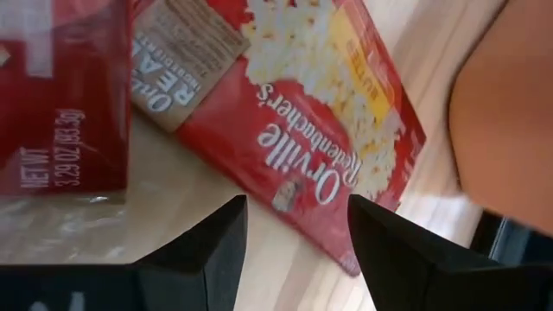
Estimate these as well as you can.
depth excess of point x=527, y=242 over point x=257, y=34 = 23.6 centimeters
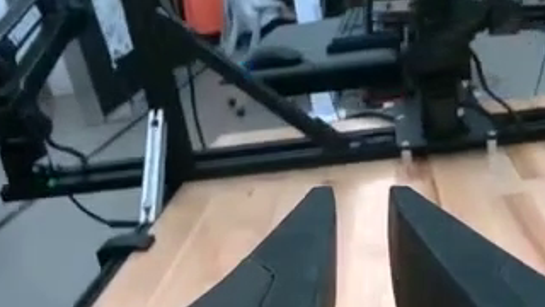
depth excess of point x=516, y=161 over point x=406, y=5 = 13.2 centimeters
